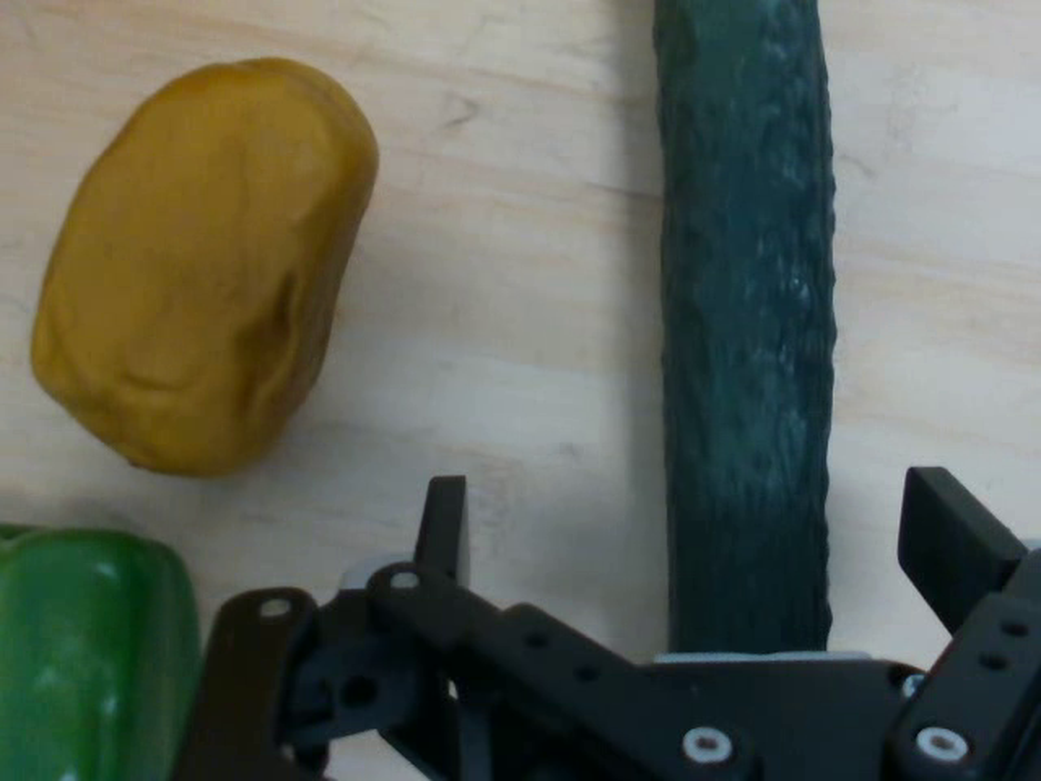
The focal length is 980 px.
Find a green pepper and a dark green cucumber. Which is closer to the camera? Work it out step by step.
Green pepper: pixel (100, 622), depth ≈ 18.7 cm
Dark green cucumber: pixel (742, 106), depth ≈ 21.7 cm
Depths: 18.7 < 21.7
Closer: green pepper
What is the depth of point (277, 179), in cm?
20.2
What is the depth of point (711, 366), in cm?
21.2
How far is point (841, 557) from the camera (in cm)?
24.3
